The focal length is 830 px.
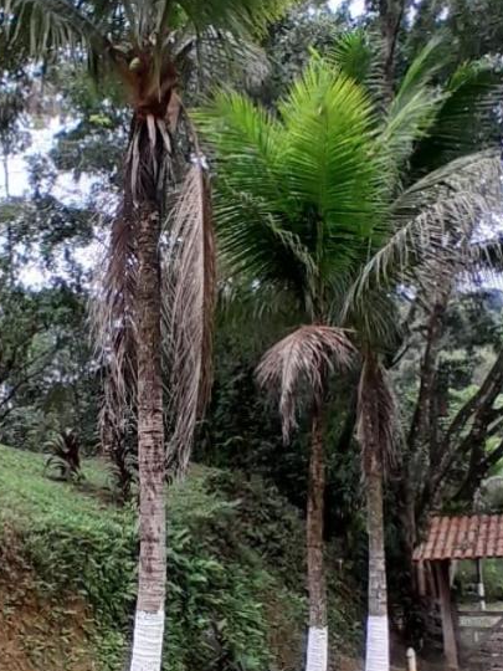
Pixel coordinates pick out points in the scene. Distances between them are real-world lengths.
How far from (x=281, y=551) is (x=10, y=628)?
5.64 m

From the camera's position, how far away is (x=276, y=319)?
9.02 metres

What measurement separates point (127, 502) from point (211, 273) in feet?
13.9

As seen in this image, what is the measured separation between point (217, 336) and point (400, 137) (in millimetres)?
2902

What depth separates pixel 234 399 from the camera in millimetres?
13364

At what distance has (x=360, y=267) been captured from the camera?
28.0ft

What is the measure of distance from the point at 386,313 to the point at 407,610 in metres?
7.01

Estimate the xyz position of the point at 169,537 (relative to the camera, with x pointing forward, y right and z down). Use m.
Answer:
(8.00, -0.82, 2.01)

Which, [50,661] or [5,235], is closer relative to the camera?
[50,661]

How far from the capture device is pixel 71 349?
1525 cm

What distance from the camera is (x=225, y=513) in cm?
997

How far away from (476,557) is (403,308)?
4.12 m

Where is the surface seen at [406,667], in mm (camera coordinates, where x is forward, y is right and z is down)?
(12396, 2311, 5026)

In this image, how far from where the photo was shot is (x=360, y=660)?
11131 mm

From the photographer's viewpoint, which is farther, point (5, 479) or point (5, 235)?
point (5, 235)

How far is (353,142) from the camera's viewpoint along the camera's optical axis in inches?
311

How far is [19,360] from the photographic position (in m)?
15.5

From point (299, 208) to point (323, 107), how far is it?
0.95m

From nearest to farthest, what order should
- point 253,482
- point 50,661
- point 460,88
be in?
point 50,661, point 460,88, point 253,482

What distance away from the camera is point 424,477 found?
1483 cm

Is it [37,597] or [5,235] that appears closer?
[37,597]

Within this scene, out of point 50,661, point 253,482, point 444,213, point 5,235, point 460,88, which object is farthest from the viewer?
point 5,235

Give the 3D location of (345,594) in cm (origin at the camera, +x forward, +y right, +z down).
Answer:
(1242, 140, 393)
